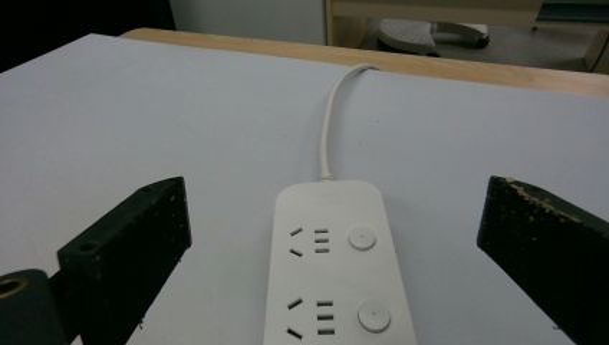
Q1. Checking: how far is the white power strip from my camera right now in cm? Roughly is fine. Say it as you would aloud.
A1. sixteen centimetres

